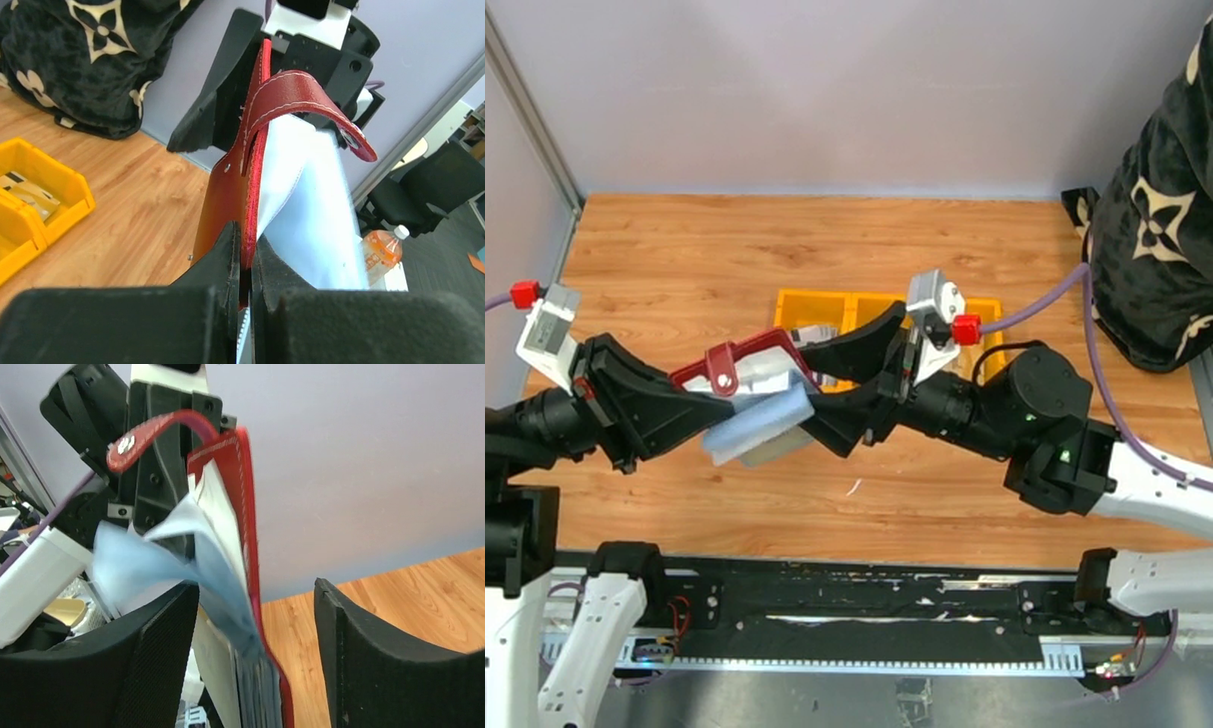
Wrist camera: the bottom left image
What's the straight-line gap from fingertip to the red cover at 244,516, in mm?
48 millimetres.
